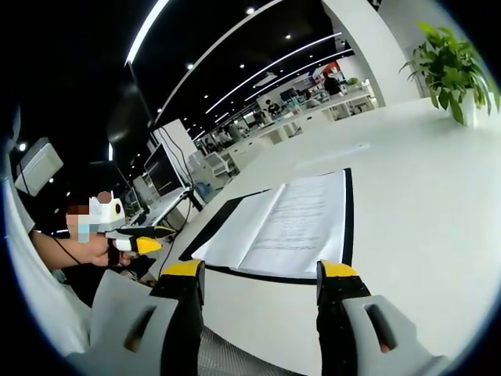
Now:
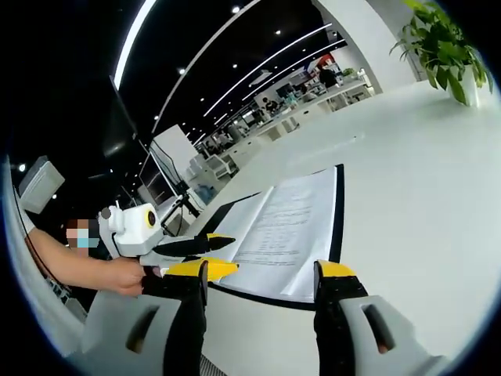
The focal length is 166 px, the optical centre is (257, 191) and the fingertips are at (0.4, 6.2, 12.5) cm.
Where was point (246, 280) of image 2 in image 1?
[267, 263]
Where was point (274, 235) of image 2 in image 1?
[292, 225]
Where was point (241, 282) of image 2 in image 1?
[262, 265]
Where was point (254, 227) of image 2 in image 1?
[269, 218]
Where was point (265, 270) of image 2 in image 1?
[287, 254]
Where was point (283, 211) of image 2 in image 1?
[299, 205]
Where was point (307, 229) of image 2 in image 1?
[323, 220]
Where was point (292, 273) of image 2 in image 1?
[314, 255]
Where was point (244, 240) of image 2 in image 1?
[261, 230]
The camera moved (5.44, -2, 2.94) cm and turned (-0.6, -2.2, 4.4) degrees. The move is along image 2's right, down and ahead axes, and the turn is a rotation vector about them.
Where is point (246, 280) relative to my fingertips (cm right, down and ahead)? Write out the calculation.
In image 1: (267, 263)
Lens distortion: too large to triangulate
Depth: about 22.7 cm
Right of the camera: about -1.7 cm
Down from the camera: about 13.6 cm
Offset = (right, down, depth) - fingertips = (-1.7, 13.6, 22.7) - (0.4, 6.2, 12.5) = (-2.1, 7.4, 10.2) cm
Between the fingers? no
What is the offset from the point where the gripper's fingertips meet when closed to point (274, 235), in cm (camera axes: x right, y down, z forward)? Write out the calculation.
In image 1: (292, 225)
Lens distortion: small
Without the rotation = (292, 225) rotated by (0.6, 2.2, -4.4) degrees = (301, 220)
Disparity in x = 301 - 274 = 27 px
Pixels from centre = 301 - 257 = 44 px
Depth = (focal length * move right - pixels from centre * move ahead) / disparity = (166 * 5.44 - 44 * 2.94) / 27 = (903.04 - 129.36) / 27 = 773.68 / 27 = 28.7 cm
Right of the camera: about 3.0 cm
Down from the camera: about 7.8 cm
Offset = (right, down, depth) - fingertips = (3.0, 7.8, 28.7) - (0.4, 6.2, 12.5) = (2.6, 1.6, 16.2) cm
Between the fingers? no
